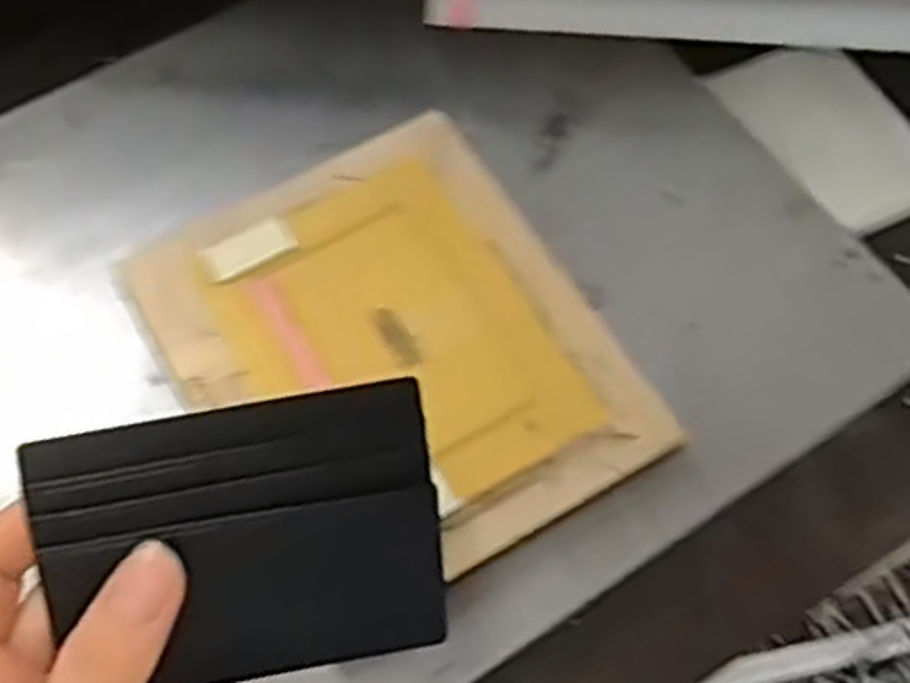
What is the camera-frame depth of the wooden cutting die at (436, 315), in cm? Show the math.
Edge pixels: (294, 176), (513, 548)
Real span across the line of sight ≈ 17.3 cm
Span in pixels = sqrt((513 - 294)^2 + (548 - 176)^2) = 432 px
Focal length ≈ 1070 px
Distance = focal length * real span / span in pixels = 1070 * 17.3 / 432 = 42.8 cm
